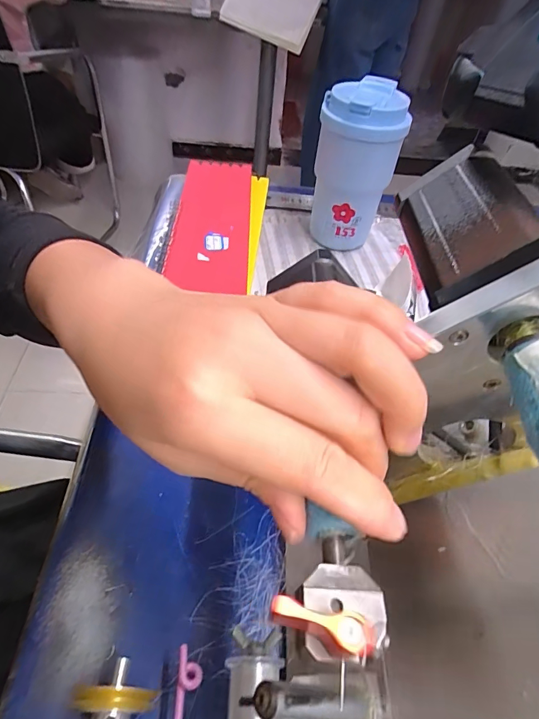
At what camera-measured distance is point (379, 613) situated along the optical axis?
4.80 inches

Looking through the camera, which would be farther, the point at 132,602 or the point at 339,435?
the point at 132,602

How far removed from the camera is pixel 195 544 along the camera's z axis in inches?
10.44

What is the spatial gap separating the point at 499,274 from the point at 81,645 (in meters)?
0.270

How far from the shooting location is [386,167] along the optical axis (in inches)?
15.84

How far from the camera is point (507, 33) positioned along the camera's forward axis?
16.5cm

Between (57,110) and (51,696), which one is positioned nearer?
(51,696)

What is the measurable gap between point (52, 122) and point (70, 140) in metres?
0.073

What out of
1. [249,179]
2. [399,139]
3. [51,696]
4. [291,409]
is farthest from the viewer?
[249,179]

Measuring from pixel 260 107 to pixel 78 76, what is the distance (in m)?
0.658

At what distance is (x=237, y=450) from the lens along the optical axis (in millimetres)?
120

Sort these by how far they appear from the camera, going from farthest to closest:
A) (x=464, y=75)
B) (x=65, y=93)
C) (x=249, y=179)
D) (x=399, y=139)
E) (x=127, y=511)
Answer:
1. (x=65, y=93)
2. (x=249, y=179)
3. (x=399, y=139)
4. (x=127, y=511)
5. (x=464, y=75)

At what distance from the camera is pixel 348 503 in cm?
12.6

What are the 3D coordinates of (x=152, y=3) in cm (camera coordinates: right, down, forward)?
(-34.7, -105.3, 122.6)

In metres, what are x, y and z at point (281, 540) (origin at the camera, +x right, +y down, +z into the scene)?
(0.008, 0.117, 0.263)

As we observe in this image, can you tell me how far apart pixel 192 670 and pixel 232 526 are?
0.285 ft

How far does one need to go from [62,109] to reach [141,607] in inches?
66.00

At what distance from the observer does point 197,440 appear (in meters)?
0.123

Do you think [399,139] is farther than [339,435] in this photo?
Yes

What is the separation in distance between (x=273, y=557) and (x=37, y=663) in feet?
0.454

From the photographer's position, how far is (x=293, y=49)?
1131mm

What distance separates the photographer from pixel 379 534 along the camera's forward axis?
13.6cm

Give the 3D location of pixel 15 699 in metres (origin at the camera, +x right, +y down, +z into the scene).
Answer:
(-0.130, 0.174, 0.208)
